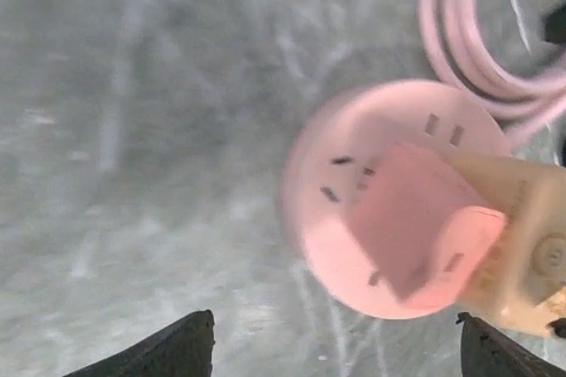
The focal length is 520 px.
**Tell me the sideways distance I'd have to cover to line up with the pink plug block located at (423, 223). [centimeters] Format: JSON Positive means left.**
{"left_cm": -2.7}

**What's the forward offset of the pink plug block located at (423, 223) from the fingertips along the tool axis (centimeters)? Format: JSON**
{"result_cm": 3.4}

